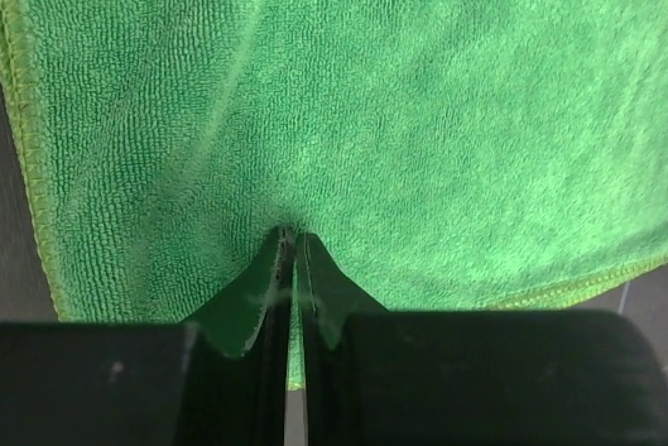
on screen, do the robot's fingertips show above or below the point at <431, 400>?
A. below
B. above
B. above
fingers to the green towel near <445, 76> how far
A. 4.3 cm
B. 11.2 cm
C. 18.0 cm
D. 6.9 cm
D. 6.9 cm
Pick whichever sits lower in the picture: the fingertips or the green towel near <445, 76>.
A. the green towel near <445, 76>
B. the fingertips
B. the fingertips
